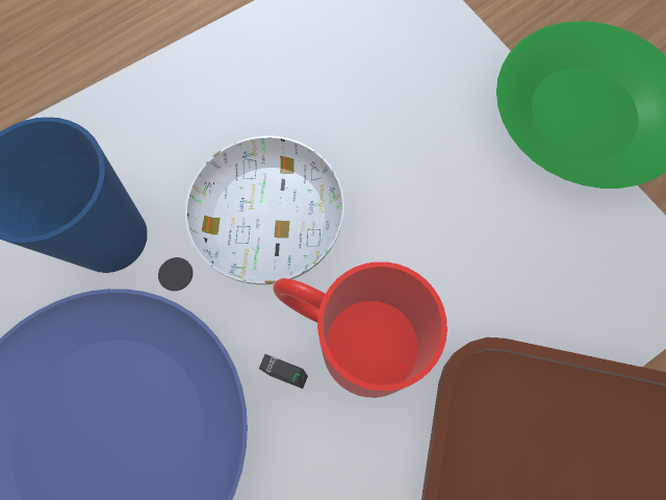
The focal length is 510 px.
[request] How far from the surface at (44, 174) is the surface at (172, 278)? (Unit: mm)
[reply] 110
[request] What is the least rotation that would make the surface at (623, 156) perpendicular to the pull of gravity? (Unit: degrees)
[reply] 27
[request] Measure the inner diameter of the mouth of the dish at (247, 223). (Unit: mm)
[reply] 112
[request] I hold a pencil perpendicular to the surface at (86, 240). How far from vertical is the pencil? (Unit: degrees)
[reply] 83
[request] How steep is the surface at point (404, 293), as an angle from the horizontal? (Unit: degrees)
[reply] 90
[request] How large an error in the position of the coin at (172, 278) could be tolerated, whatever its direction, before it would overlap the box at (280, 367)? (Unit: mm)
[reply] 88
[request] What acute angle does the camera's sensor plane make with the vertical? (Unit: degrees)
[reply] 72
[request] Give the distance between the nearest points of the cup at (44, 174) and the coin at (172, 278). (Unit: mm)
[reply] 19
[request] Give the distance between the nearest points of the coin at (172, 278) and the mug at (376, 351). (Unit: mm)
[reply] 80
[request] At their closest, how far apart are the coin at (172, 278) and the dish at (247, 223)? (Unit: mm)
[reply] 18
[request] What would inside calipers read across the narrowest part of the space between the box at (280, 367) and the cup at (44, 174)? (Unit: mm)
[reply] 126
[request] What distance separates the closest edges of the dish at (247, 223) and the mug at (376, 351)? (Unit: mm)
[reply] 11
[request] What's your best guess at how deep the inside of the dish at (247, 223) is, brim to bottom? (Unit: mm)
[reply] 23
